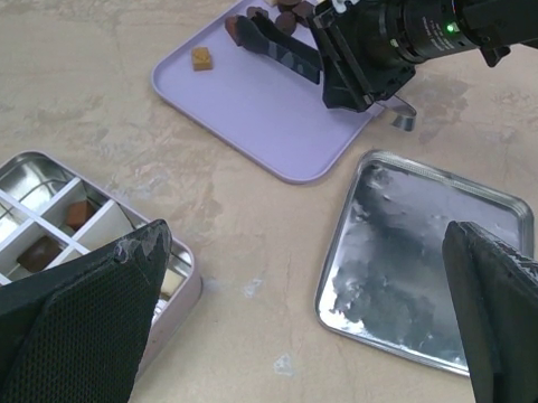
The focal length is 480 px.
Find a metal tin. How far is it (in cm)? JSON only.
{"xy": [383, 296], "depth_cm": 42.1}
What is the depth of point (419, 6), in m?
0.335
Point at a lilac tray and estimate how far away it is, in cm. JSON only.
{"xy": [251, 101], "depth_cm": 51.9}
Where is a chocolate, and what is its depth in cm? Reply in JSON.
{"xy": [44, 251], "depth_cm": 37.3}
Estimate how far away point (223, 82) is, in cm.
52.7
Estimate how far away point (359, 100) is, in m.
0.432
